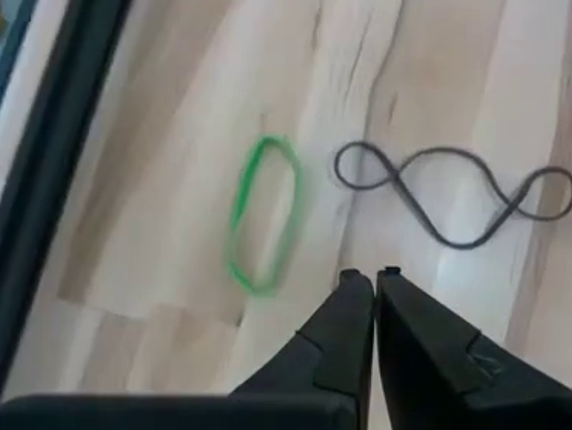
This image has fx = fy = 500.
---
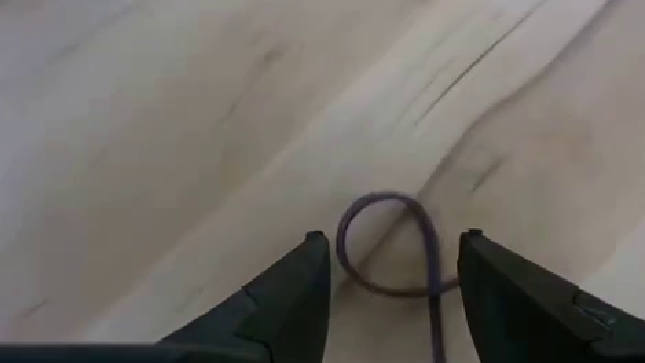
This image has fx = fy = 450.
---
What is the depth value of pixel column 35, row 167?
approximately 10.6 cm
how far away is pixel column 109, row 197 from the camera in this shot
approximately 10.8 cm
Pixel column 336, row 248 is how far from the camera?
approximately 11.5 cm
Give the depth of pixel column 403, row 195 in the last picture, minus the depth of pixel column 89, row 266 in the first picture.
-12.9 cm
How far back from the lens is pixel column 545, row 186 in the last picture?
approximately 12.1 cm
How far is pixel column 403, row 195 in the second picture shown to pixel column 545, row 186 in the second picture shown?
approximately 4.2 cm
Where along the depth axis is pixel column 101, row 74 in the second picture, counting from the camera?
approximately 10.6 cm
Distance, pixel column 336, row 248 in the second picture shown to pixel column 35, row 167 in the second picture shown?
approximately 7.2 cm
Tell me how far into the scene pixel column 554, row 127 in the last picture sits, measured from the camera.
approximately 12.1 cm
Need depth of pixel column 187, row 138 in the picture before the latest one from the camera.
approximately 24.8 cm
